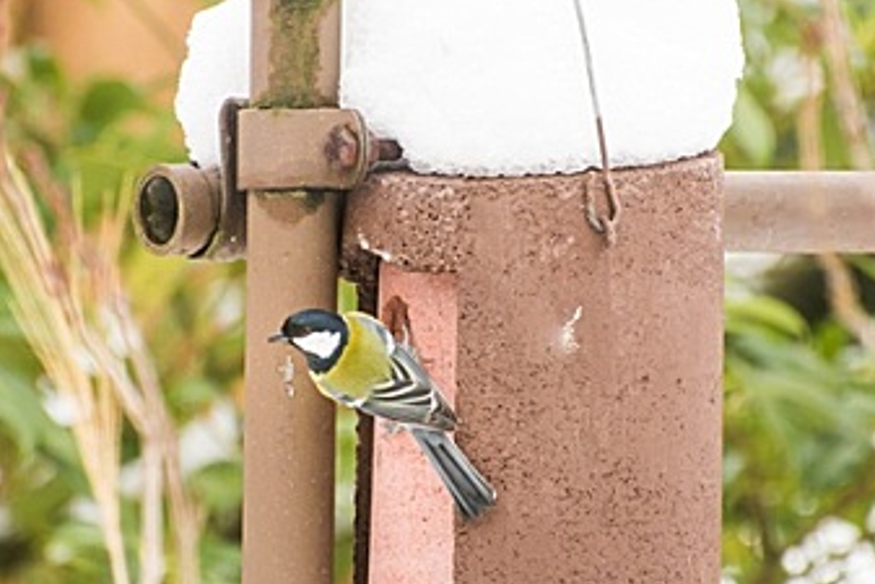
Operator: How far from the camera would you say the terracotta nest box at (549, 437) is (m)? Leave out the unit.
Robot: 1.69
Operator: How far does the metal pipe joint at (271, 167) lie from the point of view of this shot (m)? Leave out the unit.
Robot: 1.68
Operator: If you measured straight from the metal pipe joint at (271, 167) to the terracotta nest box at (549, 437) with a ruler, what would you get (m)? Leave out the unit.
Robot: 0.18
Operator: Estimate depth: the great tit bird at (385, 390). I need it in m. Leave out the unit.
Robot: 1.62
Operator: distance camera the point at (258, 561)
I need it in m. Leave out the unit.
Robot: 1.72
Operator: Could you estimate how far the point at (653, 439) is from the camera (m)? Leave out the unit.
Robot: 1.71
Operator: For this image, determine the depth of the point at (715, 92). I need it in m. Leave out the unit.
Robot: 1.74
